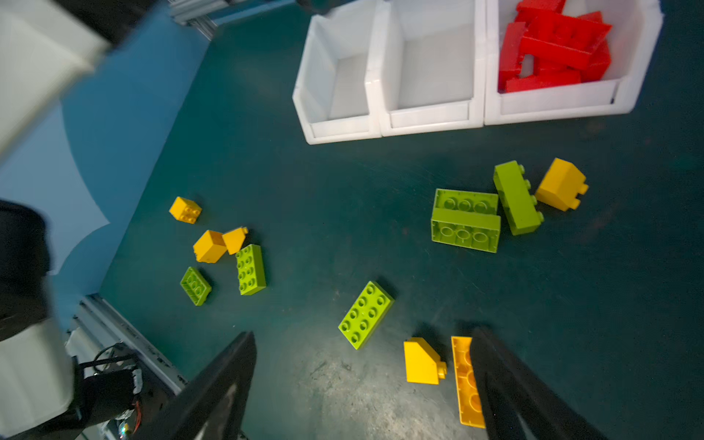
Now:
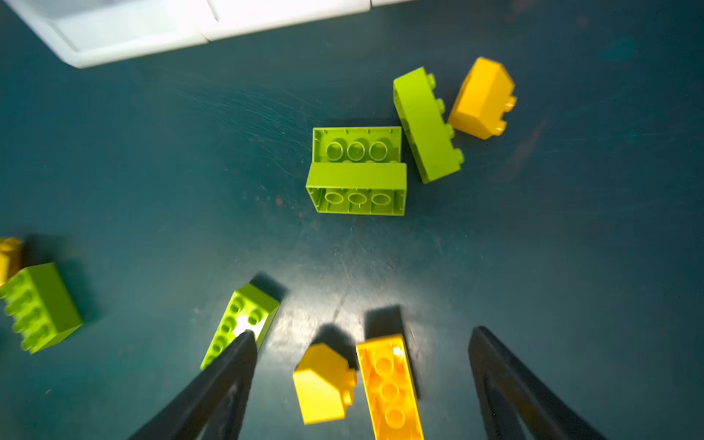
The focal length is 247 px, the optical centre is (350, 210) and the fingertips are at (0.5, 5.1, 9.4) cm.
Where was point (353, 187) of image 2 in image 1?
[462, 224]
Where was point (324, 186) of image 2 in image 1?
[442, 221]
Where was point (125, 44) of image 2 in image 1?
[339, 136]
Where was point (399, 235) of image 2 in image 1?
[491, 269]
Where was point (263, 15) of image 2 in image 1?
[418, 127]
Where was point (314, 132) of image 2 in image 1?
[436, 191]
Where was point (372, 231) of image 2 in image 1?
[469, 263]
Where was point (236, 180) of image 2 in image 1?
[379, 214]
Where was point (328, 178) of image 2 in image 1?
[445, 216]
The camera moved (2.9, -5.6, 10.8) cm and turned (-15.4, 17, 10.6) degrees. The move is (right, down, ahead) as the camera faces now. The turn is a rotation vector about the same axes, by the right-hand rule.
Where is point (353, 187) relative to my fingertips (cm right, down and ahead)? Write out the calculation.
Same point in image 1: (462, 224)
Lens distortion: small, but non-square pixels can throw off triangulation
Estimated depth ≈ 15.5 cm
Right of the camera = (x − centre x) × depth / focal length = (353 − 350) × 15.5 / 247 = 0.2 cm
Down from the camera = (y − centre y) × depth / focal length = (187 − 210) × 15.5 / 247 = -1.4 cm
From the fingertips = (right, down, depth) − fingertips = (0.2, -1.4, 15.5) − (0.5, 5.1, 9.4) = (-0.3, -6.5, 6.1) cm
Between the fingers? no
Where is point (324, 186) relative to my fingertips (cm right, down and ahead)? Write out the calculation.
Same point in image 1: (442, 221)
Lens distortion: small, but non-square pixels can throw off triangulation
Estimated depth ≈ 15.7 cm
Right of the camera = (x − centre x) × depth / focal length = (324 − 350) × 15.7 / 247 = -1.7 cm
Down from the camera = (y − centre y) × depth / focal length = (186 − 210) × 15.7 / 247 = -1.5 cm
From the fingertips = (right, down, depth) − fingertips = (-1.7, -1.5, 15.7) − (0.5, 5.1, 9.4) = (-2.2, -6.6, 6.3) cm
Between the fingers? no
